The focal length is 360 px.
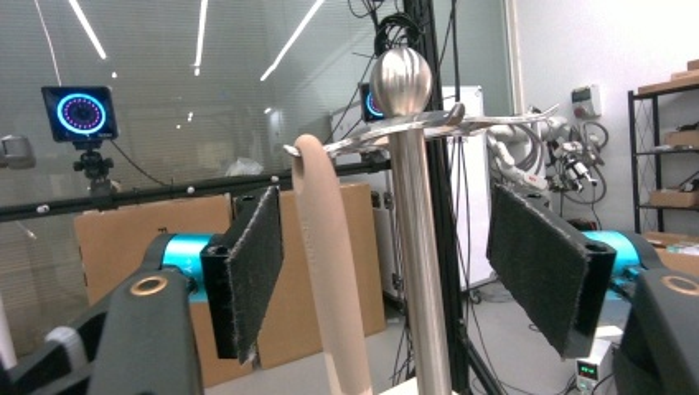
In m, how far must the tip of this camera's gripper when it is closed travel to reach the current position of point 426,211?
0.077

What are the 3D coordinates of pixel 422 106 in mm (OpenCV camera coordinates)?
(37, -46, 181)

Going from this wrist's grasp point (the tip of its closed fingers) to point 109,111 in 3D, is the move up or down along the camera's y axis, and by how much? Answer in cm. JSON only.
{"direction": "up", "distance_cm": 21.6}

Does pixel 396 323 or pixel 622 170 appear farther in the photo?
pixel 622 170

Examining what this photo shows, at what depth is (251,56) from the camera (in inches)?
106.35

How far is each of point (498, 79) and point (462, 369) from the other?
2.882 meters

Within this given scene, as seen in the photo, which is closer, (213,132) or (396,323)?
(396,323)

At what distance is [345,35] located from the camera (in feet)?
9.781

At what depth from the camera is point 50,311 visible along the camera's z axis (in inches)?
88.14

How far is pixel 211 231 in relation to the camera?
176.4 cm

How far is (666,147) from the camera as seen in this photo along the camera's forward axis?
2359 millimetres

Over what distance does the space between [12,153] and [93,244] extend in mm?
461

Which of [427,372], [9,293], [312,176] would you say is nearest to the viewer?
[312,176]

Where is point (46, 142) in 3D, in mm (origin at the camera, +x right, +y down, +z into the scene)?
(-1909, -342, 2236)

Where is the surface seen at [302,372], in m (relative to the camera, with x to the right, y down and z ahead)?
(-0.244, 0.907, 1.832)

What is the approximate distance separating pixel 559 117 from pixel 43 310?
400.6 centimetres

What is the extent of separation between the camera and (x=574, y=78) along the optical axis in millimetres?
3015

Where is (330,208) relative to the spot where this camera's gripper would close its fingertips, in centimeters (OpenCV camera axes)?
(-1.7, -0.2, 3.6)

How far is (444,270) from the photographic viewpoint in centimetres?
136.8

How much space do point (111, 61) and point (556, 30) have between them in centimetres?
351.1

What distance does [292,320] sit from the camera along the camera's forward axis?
1929 mm

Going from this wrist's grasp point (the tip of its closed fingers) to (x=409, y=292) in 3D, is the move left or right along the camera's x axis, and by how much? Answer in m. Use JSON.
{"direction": "right", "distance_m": 0.022}

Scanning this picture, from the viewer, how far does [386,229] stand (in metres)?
2.252

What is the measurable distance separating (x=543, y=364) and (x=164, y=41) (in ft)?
9.757

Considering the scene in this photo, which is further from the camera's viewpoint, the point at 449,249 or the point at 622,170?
the point at 622,170

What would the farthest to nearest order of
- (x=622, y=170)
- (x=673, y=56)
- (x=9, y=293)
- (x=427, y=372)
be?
(x=622, y=170)
(x=673, y=56)
(x=9, y=293)
(x=427, y=372)

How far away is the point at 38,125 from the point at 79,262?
894 millimetres
